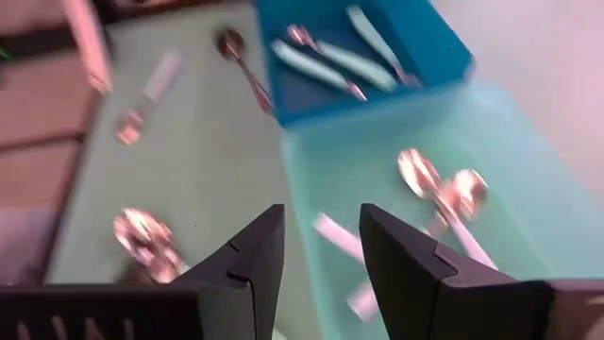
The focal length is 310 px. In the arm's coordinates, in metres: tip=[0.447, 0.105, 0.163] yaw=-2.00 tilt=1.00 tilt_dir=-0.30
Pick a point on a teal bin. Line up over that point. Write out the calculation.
Teal bin: at (528, 197)
Spot straight below the gripper: (353, 313)
Error right in the picture ≈ 0.158 m
Error up in the picture ≈ 0.088 m
Picture right, in the arm's axes = (cos(yaw), sin(yaw)) = (cos(-2.00), sin(-2.00)) = (-0.416, -0.909)
Picture up, in the arm's axes = (-sin(yaw), cos(yaw)) = (0.909, -0.416)
Move = error right × picture right + error up × picture up = 0.158 × (-0.416, -0.909) + 0.088 × (0.909, -0.416) = (0.014, -0.180) m
Target = tip + move = (0.447, 0.105) + (0.014, -0.180) = (0.461, -0.075) m
Length of the move = √(0.014² + (-0.180)²) = 0.181 m
Lined up to begin with (within 0.02 m)? 0.181 ≥ 0.02, so no
